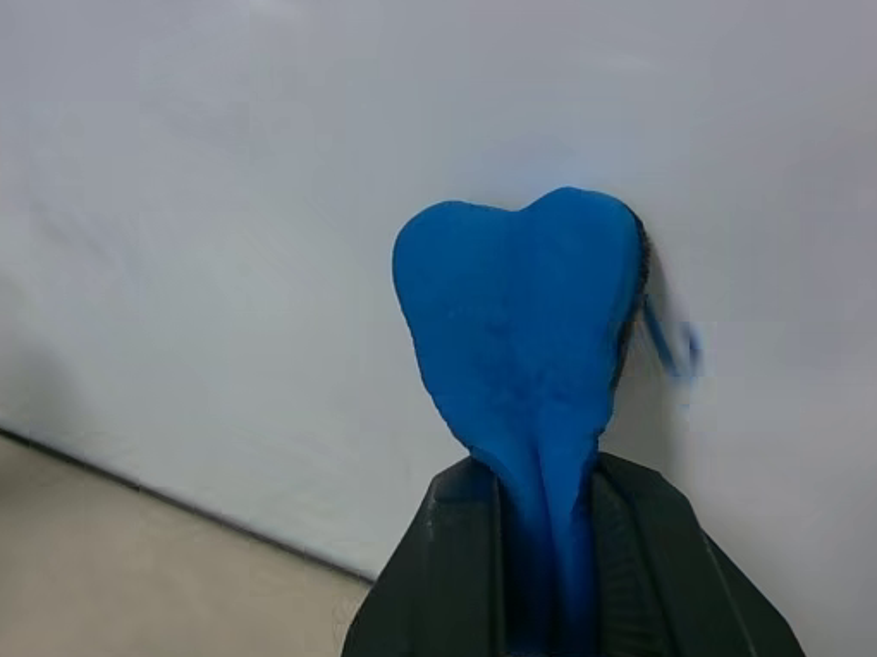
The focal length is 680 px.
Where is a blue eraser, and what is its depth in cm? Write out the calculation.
Position in the image: (516, 300)
Edge pixels: (519, 210), (519, 656)
Size in pixels = 656 − 210 = 446 px
Actual size ≈ 6.3 cm
Depth = focal length × actual size ÷ size in pixels = 680 × 6.3 ÷ 446 = 9.6 cm
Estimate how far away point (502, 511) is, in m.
0.086
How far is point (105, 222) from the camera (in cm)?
13.7
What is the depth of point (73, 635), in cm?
16.8
